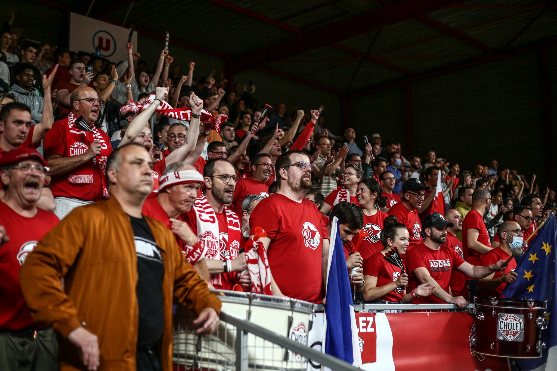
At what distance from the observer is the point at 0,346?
2916 millimetres

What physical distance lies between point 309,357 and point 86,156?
2.75 meters

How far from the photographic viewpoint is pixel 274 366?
2.96m

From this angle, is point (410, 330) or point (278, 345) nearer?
point (278, 345)

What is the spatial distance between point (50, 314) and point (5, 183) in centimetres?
118

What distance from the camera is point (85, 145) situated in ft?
15.6

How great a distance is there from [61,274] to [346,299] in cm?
265

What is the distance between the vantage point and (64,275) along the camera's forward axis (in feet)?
8.67

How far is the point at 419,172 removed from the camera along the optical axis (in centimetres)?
1450

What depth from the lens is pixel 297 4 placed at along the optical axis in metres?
14.4

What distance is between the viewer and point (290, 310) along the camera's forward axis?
3.23 m

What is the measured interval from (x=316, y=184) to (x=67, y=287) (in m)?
7.61

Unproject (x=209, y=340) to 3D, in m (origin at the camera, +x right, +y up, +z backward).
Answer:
(-0.39, -0.88, -2.98)

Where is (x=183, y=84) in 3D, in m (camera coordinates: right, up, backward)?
(-1.98, 2.11, -10.94)

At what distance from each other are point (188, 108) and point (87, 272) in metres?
2.94

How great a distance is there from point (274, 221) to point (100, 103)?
84.3 inches

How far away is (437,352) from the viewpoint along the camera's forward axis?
5.49 meters

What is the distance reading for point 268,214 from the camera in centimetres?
443

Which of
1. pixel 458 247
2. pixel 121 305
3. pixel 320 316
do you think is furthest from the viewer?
pixel 458 247

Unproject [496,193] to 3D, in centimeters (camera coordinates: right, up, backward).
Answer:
(589, -21, -1420)

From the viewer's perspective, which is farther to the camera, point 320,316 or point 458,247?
point 458,247

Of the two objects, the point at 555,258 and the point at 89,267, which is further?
the point at 555,258

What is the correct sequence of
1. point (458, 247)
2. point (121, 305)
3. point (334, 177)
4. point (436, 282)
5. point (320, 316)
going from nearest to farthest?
point (121, 305) → point (320, 316) → point (436, 282) → point (458, 247) → point (334, 177)
